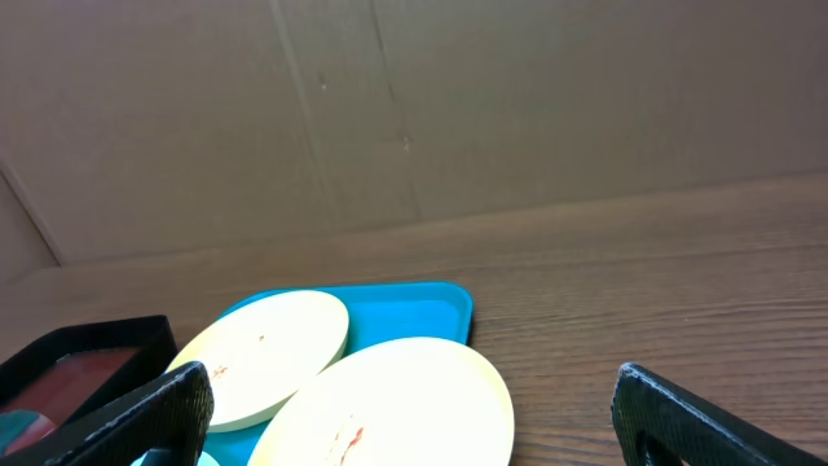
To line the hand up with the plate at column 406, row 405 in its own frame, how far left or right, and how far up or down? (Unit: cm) 0.4 cm to the left / 18.7 cm down.
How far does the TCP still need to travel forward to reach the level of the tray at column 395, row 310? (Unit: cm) 30.3 cm.
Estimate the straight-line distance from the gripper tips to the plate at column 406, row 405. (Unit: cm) 25.1 cm.
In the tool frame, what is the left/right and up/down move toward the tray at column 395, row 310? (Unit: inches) 0.7 in to the left / 7.6 in down.
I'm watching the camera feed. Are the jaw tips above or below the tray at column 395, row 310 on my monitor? Below.
